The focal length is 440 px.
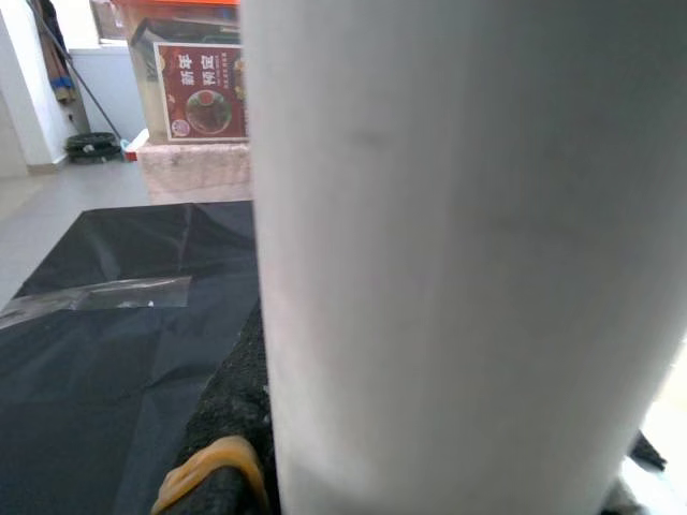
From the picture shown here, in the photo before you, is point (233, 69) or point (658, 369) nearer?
point (658, 369)

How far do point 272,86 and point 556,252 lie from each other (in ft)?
0.122

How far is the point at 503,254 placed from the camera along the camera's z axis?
47mm

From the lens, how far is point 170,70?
81.2 cm

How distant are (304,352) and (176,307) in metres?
0.350

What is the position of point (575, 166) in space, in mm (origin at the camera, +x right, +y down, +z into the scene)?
(23, -9, 43)

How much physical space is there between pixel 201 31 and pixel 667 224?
2.950 ft

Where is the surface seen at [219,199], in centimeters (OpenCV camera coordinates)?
(-25.3, -11.2, 89.2)

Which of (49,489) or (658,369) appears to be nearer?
(658,369)

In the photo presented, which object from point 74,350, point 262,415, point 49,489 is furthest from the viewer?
point 74,350

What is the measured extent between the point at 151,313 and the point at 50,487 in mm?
155

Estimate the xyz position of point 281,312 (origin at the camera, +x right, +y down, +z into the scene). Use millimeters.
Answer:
(-9, 8, 62)

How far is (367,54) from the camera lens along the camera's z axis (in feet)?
0.145

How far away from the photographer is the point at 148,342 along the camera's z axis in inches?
13.29

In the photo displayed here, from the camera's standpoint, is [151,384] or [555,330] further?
[151,384]

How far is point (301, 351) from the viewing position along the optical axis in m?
0.061

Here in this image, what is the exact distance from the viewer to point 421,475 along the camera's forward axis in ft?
0.201

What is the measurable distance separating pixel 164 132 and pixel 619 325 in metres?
0.945

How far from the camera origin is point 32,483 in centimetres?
23.7

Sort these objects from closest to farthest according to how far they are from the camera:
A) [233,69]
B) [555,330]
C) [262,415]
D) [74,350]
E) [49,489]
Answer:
[555,330] < [262,415] < [49,489] < [74,350] < [233,69]

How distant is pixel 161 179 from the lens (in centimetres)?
85.9

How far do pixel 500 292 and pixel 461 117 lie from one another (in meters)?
0.020

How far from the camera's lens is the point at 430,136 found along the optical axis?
45 millimetres
